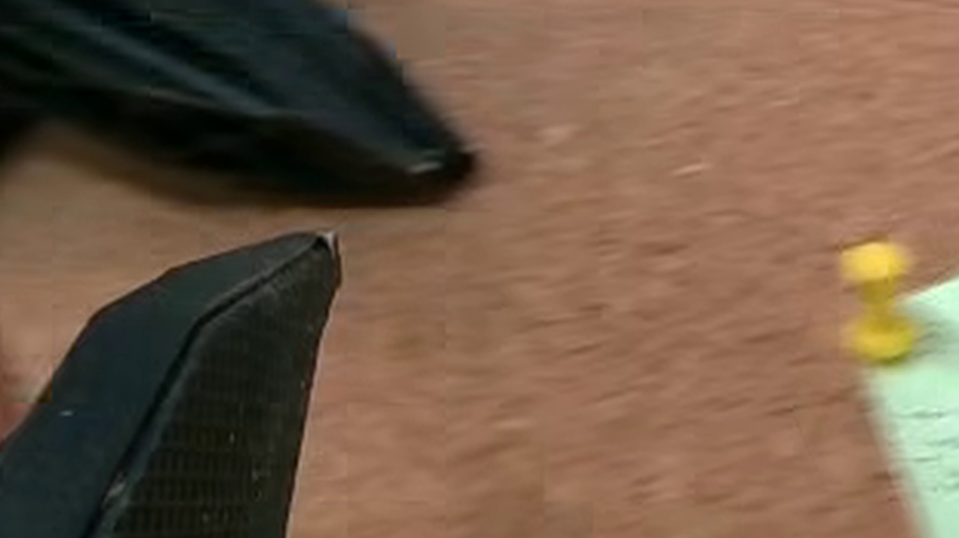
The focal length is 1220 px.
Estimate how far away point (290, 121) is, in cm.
16.3
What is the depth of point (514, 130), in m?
0.17
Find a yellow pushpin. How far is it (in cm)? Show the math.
Location: (871, 265)
Endpoints: (877, 243), (883, 363)
Size in the image = √((883 − 877)² + (363 − 243)²) = 120 px
Real size ≈ 1.4 cm
Depth = focal length × real size ÷ size in the image = 1220 × 1.4 ÷ 120 = 14.2 cm
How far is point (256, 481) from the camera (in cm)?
8.2
